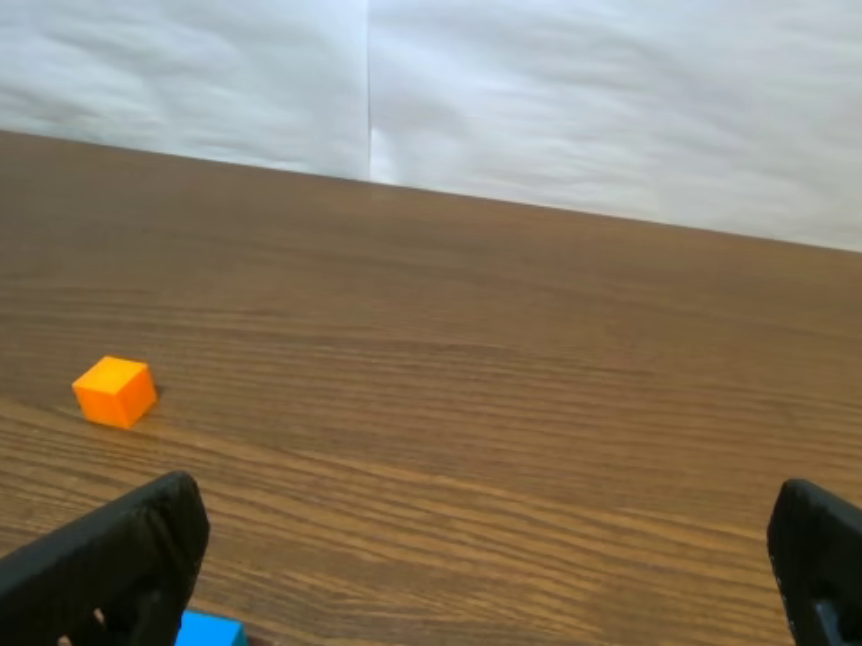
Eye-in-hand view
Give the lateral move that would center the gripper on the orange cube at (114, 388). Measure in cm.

Left 20.5 centimeters

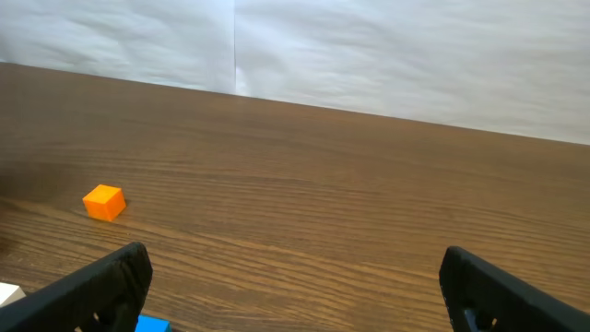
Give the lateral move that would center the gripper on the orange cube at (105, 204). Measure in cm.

Left 20.2 centimeters

